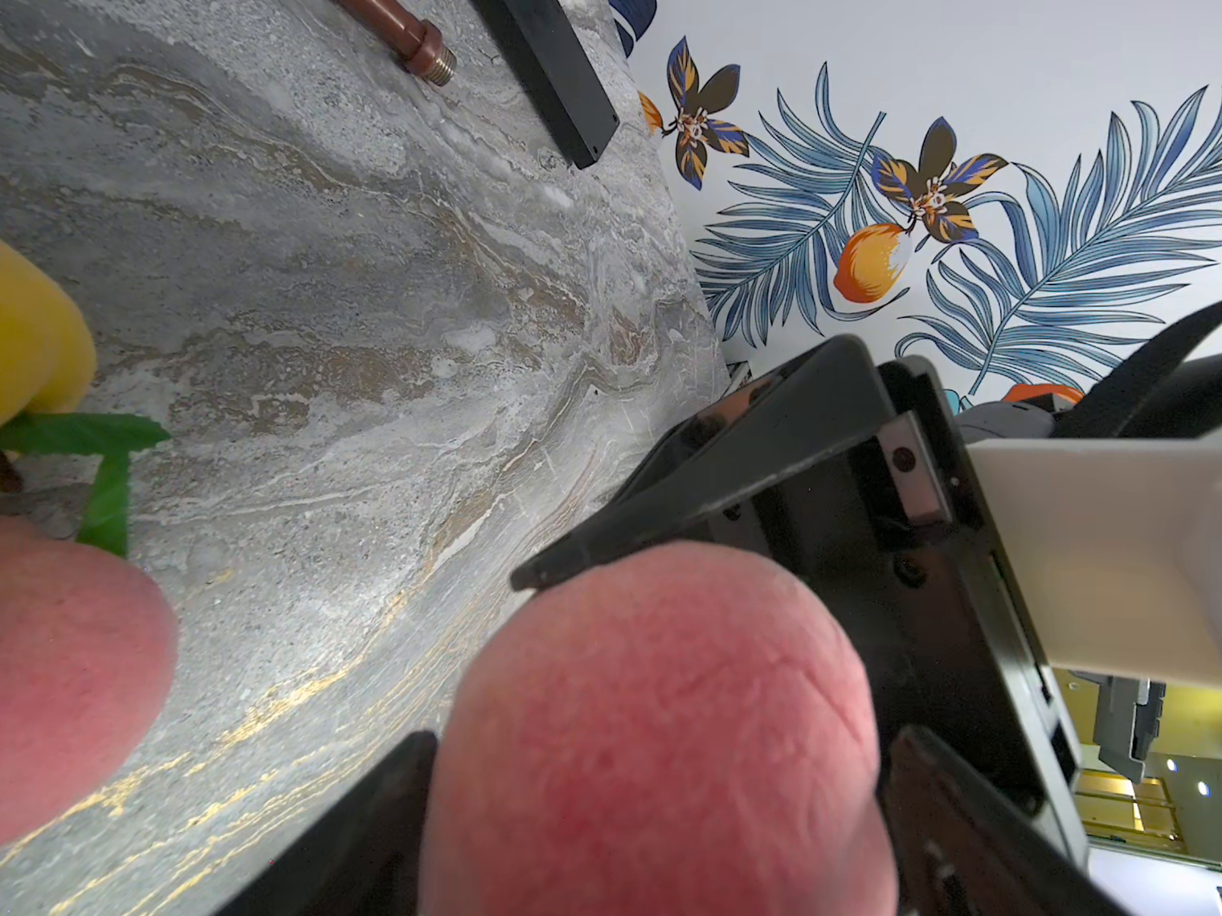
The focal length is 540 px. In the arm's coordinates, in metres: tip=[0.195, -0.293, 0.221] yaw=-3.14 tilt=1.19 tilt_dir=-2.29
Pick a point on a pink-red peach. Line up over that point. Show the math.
Pink-red peach: at (655, 818)
Where the gripper would land: (672, 761)
Error right in the image ≈ -0.028 m
Error up in the image ≈ 0.000 m
Image right, in the arm's axes = (cos(yaw), sin(yaw)) = (cos(-3.14), sin(-3.14)) = (-1.000, -0.002)
Image up, in the arm's axes = (-sin(yaw), cos(yaw)) = (0.002, -1.000)
Move = error right × image right + error up × image up = -0.028 × (-1.000, -0.002) + 0.000 × (0.002, -1.000) = (0.028, 0.000) m
Goal = tip + move = (0.195, -0.293) + (0.028, 0.000) = (0.223, -0.293) m
Distance to move = √(0.028² + 0.000²) = 0.028 m
Lined up to begin with (within 0.02 m)? 0.028 ≥ 0.02, so no
